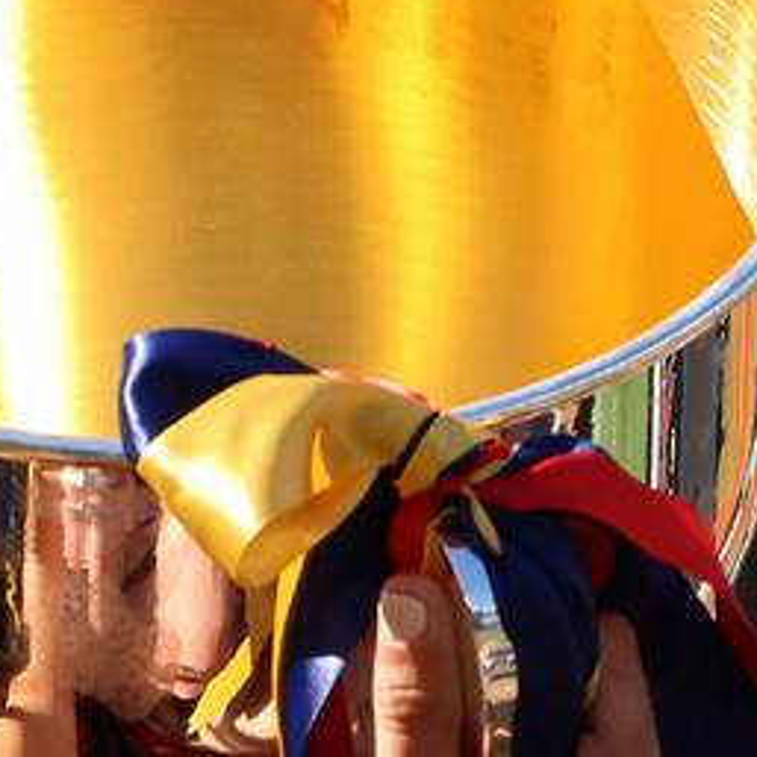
The yellow ribbon at (287, 487) lies at roughly 1.102 m from the camera.
